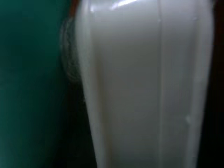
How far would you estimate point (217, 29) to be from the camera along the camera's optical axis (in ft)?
0.179

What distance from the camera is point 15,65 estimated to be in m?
0.043

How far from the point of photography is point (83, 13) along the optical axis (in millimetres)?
52

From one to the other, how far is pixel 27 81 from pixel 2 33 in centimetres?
1.6

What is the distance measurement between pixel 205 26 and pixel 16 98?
0.072 metres

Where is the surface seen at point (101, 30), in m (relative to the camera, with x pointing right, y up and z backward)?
(-0.007, 0.035, -0.091)

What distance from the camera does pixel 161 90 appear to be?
2.31 inches

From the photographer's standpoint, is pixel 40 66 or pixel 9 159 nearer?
pixel 9 159

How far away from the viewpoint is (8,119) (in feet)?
0.138

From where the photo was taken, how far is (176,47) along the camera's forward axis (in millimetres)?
59

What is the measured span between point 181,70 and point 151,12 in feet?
0.118

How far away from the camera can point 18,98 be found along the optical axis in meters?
0.044

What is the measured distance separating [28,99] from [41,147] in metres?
0.019

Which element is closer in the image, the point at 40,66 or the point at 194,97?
the point at 194,97

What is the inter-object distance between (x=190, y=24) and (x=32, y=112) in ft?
0.217

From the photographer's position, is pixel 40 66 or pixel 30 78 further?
pixel 40 66

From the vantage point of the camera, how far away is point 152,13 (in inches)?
2.99

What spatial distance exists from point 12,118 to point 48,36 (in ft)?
0.099

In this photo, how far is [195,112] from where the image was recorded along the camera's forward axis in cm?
6.1

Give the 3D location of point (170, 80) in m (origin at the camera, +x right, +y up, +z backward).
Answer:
(0.026, 0.002, -0.062)

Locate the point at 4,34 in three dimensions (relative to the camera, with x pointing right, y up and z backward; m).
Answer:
(-0.031, 0.014, -0.039)
